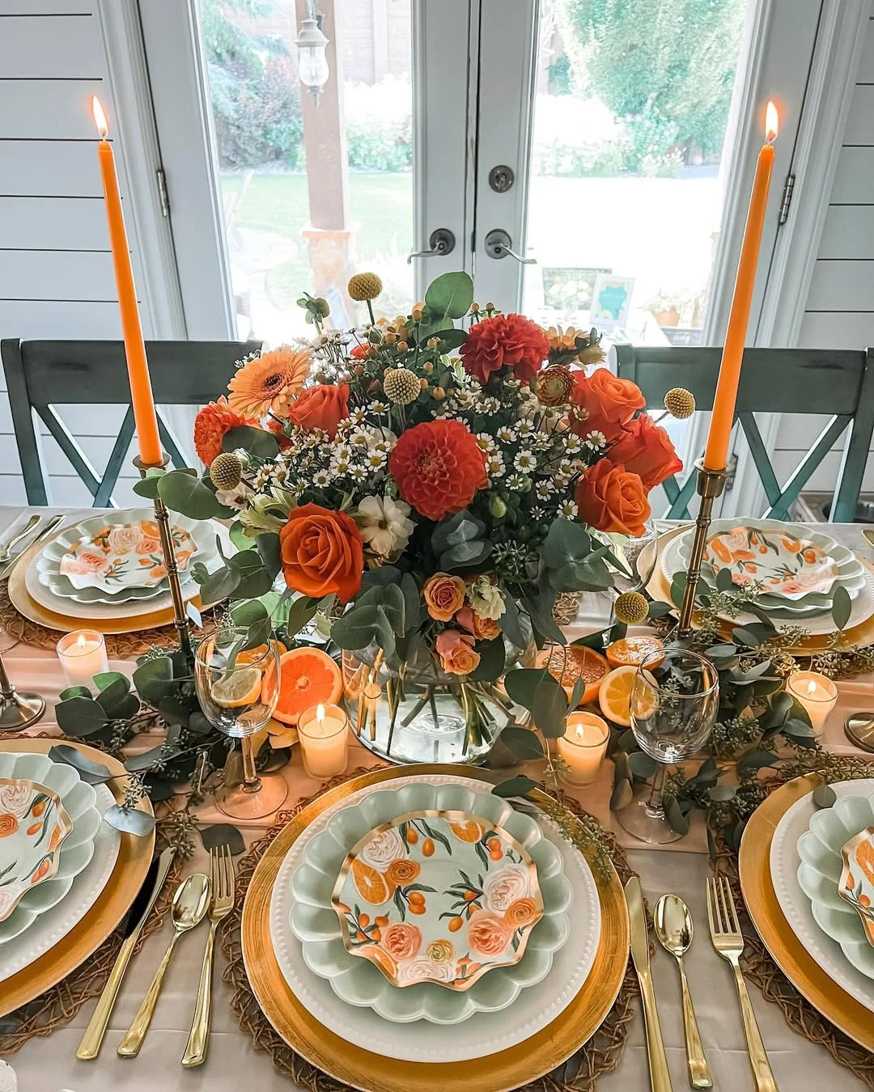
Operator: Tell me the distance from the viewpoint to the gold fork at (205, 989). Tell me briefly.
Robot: It's roughly 99.3 centimetres from the lens.
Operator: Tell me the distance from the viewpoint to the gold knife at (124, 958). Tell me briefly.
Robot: It's roughly 101.7 centimetres from the lens.
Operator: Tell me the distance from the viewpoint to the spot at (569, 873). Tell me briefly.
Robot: It's roughly 106.7 centimetres from the lens.
